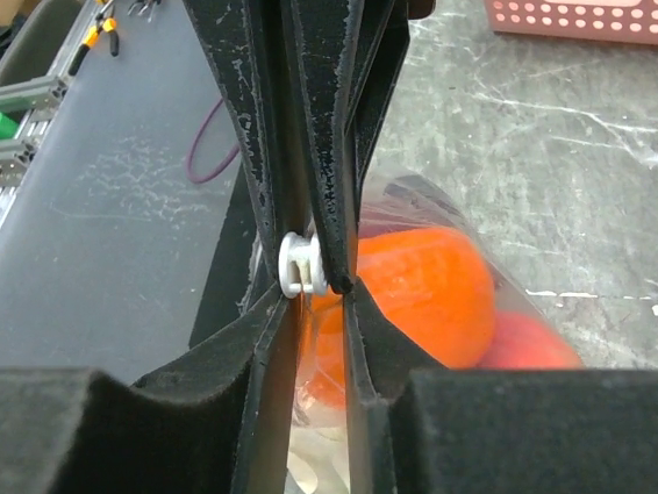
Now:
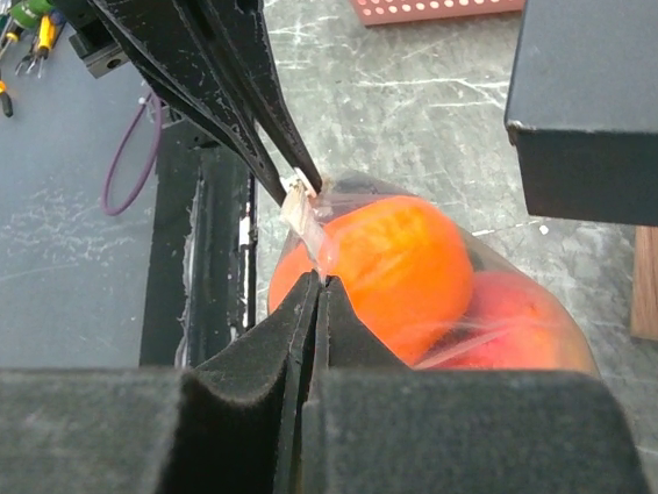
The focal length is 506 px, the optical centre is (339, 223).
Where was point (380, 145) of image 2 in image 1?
[485, 169]
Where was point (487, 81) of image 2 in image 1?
[624, 123]
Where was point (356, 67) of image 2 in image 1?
[475, 76]
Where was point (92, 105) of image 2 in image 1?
[194, 60]
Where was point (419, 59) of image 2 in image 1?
[548, 81]
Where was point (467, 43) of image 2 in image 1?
[609, 74]
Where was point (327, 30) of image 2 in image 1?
[450, 28]
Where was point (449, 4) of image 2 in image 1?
[598, 25]
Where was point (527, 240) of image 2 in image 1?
[634, 317]
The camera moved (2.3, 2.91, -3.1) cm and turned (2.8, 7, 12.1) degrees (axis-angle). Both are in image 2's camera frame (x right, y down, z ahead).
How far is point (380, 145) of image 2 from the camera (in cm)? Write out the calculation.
In image 1: (485, 169)
Lens distortion: small
With the camera's turn undone = (485, 169) rotated by (-2.8, -7, -12.1) degrees = (408, 173)
Parallax in x = 408 - 380 = 28 px
Pixels from centre = 408 - 339 = 69 px
Depth = (focal length × move right - pixels from centre × move ahead) / parallax = (506 × 2.3 - 69 × (-3.1)) / 28 = (1163.8 - (-213.9)) / 28 = 1377.7 / 28 = 49.2 cm
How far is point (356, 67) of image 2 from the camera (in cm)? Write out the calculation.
In image 1: (475, 76)
Lens distortion: small
With the camera's turn undone = (475, 76) rotated by (-2.8, -7, -12.1) degrees = (380, 87)
Parallax in x = 380 - 356 = 24 px
Pixels from centre = 380 - 339 = 41 px
Depth = (focal length × move right - pixels from centre × move ahead) / parallax = (506 × 2.3 - 41 × (-3.1)) / 24 = (1163.8 - (-127.1)) / 24 = 1290.9 / 24 = 53.8 cm
